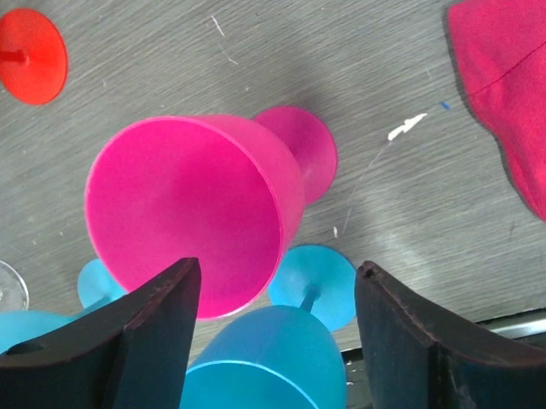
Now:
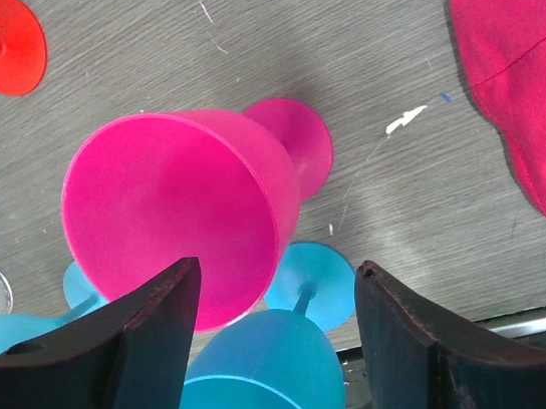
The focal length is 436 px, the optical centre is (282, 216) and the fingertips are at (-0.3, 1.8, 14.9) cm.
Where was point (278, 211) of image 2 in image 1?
[284, 212]
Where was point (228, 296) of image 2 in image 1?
[235, 289]
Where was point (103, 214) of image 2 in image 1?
[123, 212]
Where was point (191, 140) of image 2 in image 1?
[205, 142]
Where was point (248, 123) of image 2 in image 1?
[258, 128]
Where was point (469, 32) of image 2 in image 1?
[465, 44]
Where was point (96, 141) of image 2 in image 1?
[118, 142]
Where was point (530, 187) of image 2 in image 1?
[526, 191]
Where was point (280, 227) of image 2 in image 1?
[285, 225]
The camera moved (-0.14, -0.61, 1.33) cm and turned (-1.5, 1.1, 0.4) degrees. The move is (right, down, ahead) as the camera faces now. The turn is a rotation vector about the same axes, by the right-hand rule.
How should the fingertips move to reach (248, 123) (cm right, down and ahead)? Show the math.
Match in image 1: (258, 128)
Lens distortion: small
With the camera's turn undone = (258, 128) rotated by (1.5, -1.1, -0.4) degrees = (249, 116)
Disparity in y = 116 - 123 = -7 px, too small to triangulate
Estimated depth ~ 17.1 cm
Right of the camera = (x - centre x) * depth / focal length = (248 - 282) * 17.1 / 436 = -1.3 cm
Down from the camera = (y - centre y) * depth / focal length = (123 - 216) * 17.1 / 436 = -3.6 cm
Offset = (right, down, depth) - fingertips = (-1.3, -3.6, 17.1) - (-0.3, 1.8, 14.9) = (-1.0, -5.4, 2.2) cm
If I closed now, would that point be between the fingertips? no
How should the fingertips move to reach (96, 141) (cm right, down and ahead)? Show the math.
Match in image 1: (118, 142)
Lens distortion: small
With the camera's turn undone = (118, 142) rotated by (1.5, -1.1, -0.4) degrees = (107, 131)
Disparity in x = 107 - 96 = 11 px
Pixels from centre = 107 - 282 = -175 px
Depth = (focal length * move right - pixels from centre * move ahead) / disparity = (436 * (-0.14) - (-175) * 1.33) / 11 = (-61.04 - (-232.75)) / 11 = 171.71 / 11 = 15.6 cm
Right of the camera = (x - centre x) * depth / focal length = (96 - 282) * 15.6 / 436 = -6.7 cm
Down from the camera = (y - centre y) * depth / focal length = (141 - 216) * 15.6 / 436 = -2.7 cm
Offset = (right, down, depth) - fingertips = (-6.7, -2.7, 15.6) - (-0.3, 1.8, 14.9) = (-6.4, -4.5, 0.7) cm
If I closed now, would that point be between the fingertips? no
